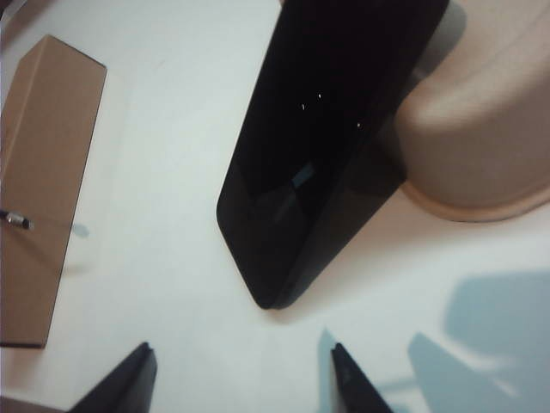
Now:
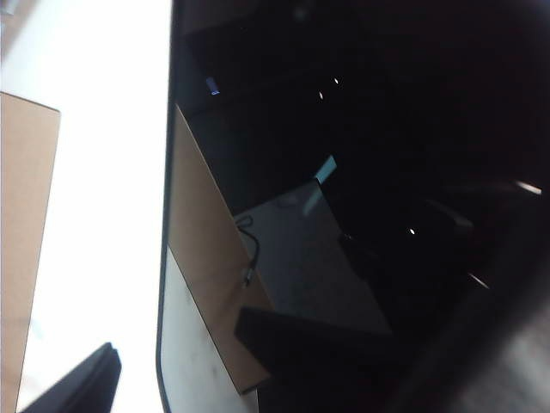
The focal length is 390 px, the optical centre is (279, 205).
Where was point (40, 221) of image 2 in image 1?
[85, 154]
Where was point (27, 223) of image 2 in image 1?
[75, 153]
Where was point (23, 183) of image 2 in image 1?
[75, 121]
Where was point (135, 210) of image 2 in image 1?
[190, 131]
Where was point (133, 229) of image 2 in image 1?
[188, 144]
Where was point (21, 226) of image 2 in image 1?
[70, 154]
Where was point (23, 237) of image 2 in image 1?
[72, 163]
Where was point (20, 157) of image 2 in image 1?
[74, 100]
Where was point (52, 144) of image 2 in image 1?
[98, 95]
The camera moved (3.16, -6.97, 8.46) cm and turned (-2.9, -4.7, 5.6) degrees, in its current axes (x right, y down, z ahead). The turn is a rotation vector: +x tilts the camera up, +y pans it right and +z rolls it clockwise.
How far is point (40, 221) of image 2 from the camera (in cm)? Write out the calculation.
In image 1: (85, 154)
Lens distortion: small
Without the rotation = (85, 154) rotated by (2.9, 4.7, -5.6) degrees = (117, 153)
Parallax in x = 117 - 40 = 77 px
Pixels from centre = 117 - 279 = -162 px
Depth = (focal length * move right - pixels from centre * move ahead) / parallax = (390 * 3.16 - (-162) * 8.46) / 77 = (1232.4 - (-1370.52)) / 77 = 2602.92 / 77 = 33.8 cm
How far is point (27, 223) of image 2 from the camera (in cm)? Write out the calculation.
In image 1: (75, 153)
Lens distortion: small
Without the rotation = (75, 153) rotated by (2.9, 4.7, -5.6) degrees = (108, 153)
Parallax in x = 108 - 27 = 81 px
Pixels from centre = 108 - 279 = -171 px
Depth = (focal length * move right - pixels from centre * move ahead) / parallax = (390 * 3.16 - (-171) * 8.46) / 81 = (1232.4 - (-1446.66)) / 81 = 2679.06 / 81 = 33.1 cm
